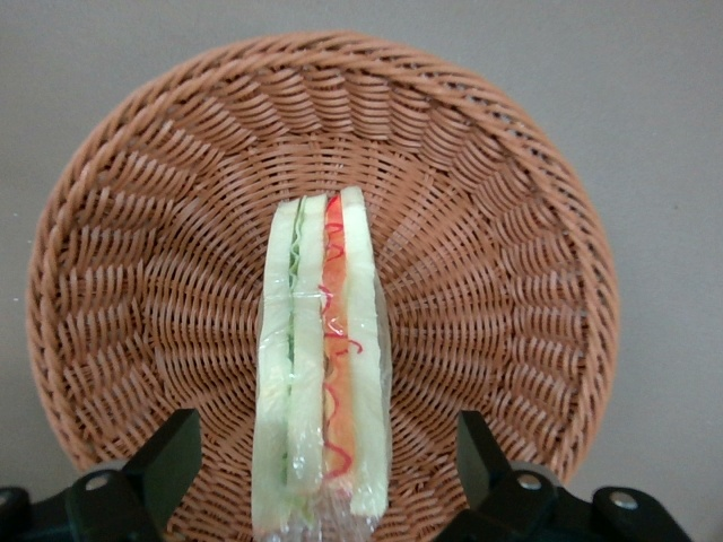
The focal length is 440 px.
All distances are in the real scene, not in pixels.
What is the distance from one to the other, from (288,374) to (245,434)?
126 mm

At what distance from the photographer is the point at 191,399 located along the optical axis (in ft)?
0.879

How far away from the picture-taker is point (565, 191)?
0.654ft

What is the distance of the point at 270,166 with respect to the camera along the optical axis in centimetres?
24.2

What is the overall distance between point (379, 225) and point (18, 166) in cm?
21.6

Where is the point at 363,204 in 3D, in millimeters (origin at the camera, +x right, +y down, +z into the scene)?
(-1, -36, 217)

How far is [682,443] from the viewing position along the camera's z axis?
285 mm

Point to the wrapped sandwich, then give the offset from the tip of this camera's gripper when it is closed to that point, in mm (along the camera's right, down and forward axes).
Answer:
(327, 372), offset (-2, -16, 4)

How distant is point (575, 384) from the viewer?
0.220m

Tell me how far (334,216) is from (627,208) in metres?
0.177

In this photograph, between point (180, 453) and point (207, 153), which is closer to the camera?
point (180, 453)

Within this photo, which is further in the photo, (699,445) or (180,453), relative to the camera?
(699,445)

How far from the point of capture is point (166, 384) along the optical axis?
26.8 centimetres

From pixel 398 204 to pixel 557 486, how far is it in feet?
0.546

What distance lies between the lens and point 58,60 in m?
0.246

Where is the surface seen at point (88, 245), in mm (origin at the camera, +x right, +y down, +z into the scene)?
(-141, -16, 223)

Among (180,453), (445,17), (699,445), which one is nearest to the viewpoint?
(180,453)

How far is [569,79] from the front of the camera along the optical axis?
245mm
